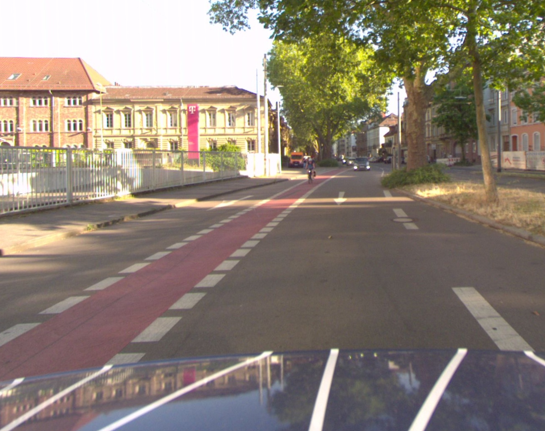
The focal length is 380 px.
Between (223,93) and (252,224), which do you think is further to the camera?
(223,93)

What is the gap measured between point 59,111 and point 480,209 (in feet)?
200

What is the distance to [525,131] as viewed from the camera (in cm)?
4095

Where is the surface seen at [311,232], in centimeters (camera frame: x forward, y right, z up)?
(851, 94, -35)

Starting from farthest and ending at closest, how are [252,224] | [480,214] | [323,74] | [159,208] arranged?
[323,74] → [159,208] → [252,224] → [480,214]

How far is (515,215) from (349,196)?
798cm

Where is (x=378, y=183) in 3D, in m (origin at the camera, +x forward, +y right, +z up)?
(21.65, 6.42, 1.87)

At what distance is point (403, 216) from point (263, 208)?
520 cm

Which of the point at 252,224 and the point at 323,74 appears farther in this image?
the point at 323,74

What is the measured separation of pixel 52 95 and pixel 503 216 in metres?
63.0

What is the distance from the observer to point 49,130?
57.8 m

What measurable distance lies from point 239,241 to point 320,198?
7644 millimetres

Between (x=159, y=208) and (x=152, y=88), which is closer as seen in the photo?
(x=159, y=208)

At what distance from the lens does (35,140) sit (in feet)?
191

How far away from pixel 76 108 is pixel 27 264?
5658 cm

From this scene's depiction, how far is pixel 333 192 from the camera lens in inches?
683

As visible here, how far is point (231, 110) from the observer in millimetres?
54960

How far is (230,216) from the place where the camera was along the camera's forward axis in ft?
39.1

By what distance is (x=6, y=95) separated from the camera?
189 feet

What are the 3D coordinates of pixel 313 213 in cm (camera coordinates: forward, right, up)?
(1137, 133, 8)

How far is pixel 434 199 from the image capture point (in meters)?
11.7

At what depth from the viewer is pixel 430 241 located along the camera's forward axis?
22.7 ft

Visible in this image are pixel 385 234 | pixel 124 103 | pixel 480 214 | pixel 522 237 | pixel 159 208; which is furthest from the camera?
pixel 124 103
